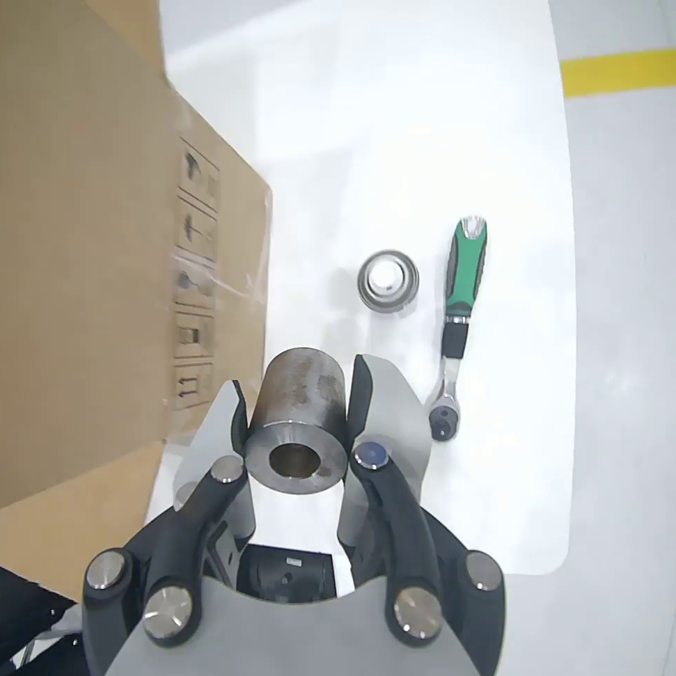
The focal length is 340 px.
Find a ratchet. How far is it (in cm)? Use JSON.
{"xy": [458, 328], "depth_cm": 30.1}
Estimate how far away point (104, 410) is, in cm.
18.3
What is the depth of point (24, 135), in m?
0.125
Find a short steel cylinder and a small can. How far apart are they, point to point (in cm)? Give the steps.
Short steel cylinder: pixel (299, 425), depth ≈ 10.4 cm
Small can: pixel (387, 280), depth ≈ 23.3 cm
Difference in the image plane ≈ 9.8 cm
Depth difference = 23.3 − 10.4 = 12.9 cm
Distance = √(difference in the image plane² + depth difference²) = √(9.8² + 12.9²) = 16.2 cm
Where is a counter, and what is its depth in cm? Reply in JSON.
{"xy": [361, 138], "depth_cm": 32.4}
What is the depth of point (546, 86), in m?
0.272
